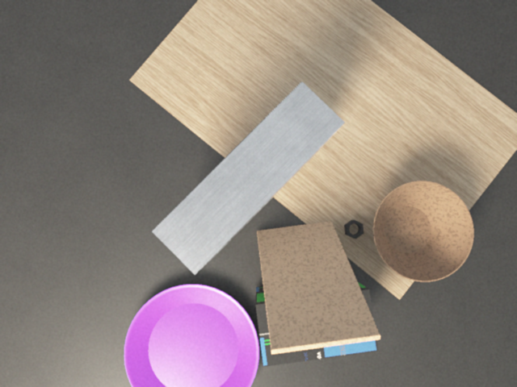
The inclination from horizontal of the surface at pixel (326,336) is 54°.
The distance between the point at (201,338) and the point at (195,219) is 8 in.
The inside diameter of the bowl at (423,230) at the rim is 4 in.
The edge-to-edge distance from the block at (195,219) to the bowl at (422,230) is 3 in.
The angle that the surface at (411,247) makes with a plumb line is 89°.
